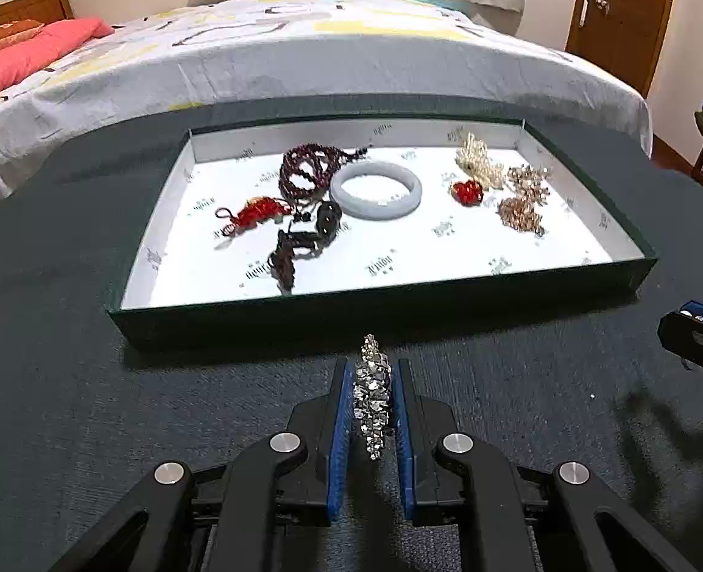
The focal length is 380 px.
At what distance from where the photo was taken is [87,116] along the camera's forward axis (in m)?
0.466

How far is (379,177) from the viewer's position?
297 mm

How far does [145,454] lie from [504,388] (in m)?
0.175

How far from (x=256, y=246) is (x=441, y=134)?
21.3 cm

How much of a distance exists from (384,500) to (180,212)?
240mm

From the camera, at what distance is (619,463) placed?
0.136 metres

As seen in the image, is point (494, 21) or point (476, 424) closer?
point (476, 424)

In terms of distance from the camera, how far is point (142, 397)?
0.533 feet

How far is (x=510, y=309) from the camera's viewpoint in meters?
0.198

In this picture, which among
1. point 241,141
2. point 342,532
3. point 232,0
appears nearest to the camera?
point 342,532

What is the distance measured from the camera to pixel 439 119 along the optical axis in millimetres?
324

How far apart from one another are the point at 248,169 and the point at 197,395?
20.7 centimetres

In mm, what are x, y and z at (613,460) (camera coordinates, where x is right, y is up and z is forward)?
(128, -88, 138)

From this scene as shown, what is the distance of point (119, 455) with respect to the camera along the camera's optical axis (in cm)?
14.0

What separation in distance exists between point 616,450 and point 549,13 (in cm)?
229.7

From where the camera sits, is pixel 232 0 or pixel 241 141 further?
pixel 232 0

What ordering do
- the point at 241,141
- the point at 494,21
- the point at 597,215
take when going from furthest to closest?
the point at 494,21 → the point at 241,141 → the point at 597,215

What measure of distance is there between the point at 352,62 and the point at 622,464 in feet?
1.800

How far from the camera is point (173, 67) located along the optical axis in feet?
1.499

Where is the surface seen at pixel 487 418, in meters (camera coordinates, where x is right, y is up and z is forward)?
(0.063, -0.062, 0.161)

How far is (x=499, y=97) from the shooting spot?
0.501 meters

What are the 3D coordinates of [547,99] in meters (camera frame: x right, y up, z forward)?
(0.318, 0.307, 0.501)

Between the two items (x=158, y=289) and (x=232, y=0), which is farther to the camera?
(x=232, y=0)
